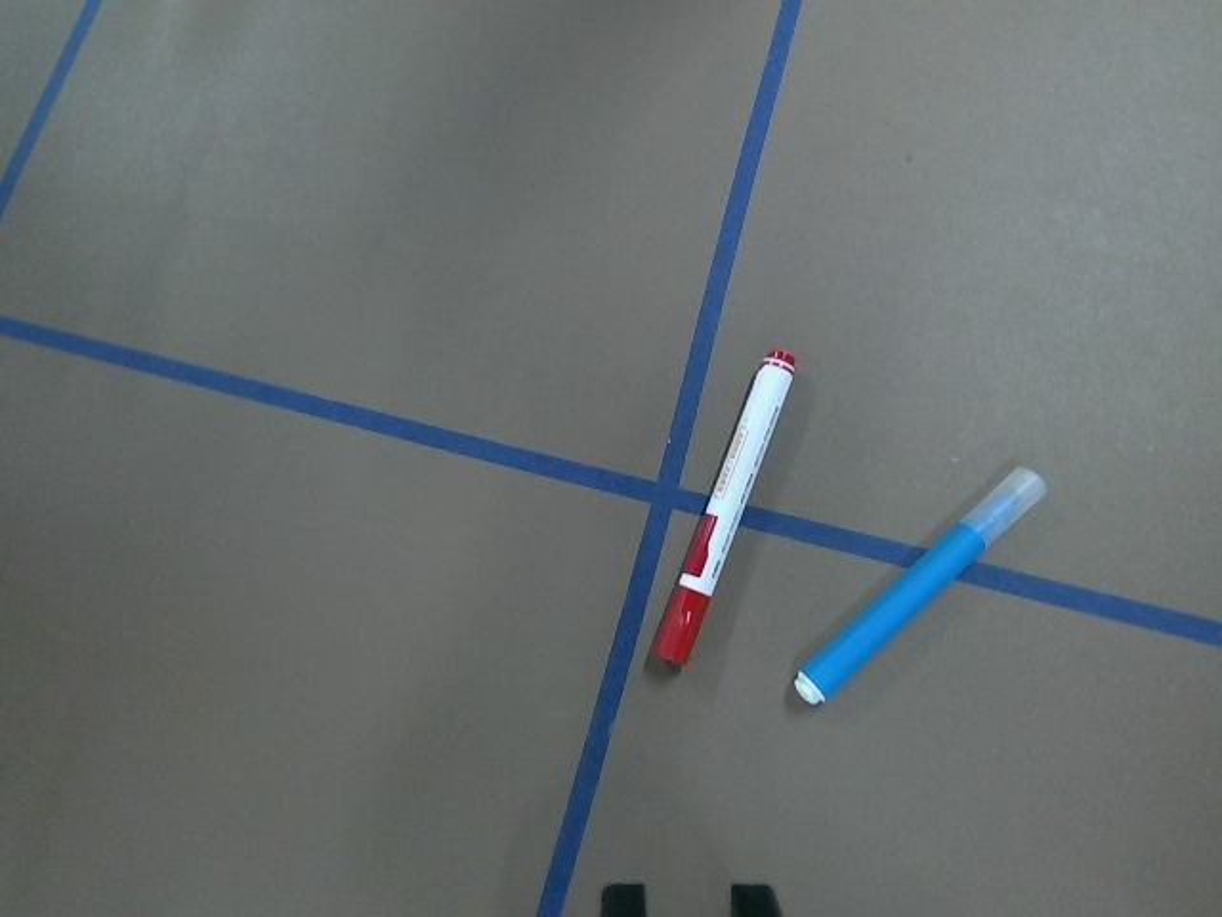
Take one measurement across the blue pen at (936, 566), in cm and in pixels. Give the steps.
True span ≈ 13.4 cm
Edge pixels: (803, 694), (1036, 473)
Apparent span = √((1036 − 803)² + (694 − 473)²) = 321 px
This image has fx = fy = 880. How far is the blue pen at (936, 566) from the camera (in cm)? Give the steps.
Distance = focal length × true span ÷ apparent span = 880 × 13.4 ÷ 321 = 36.7 cm
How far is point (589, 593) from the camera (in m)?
0.39
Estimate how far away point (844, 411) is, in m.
0.40
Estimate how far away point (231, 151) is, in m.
0.47
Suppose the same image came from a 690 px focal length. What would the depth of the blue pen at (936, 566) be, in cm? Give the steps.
Distance = focal length × true span ÷ apparent span = 690 × 13.4 ÷ 321 = 28.8 cm
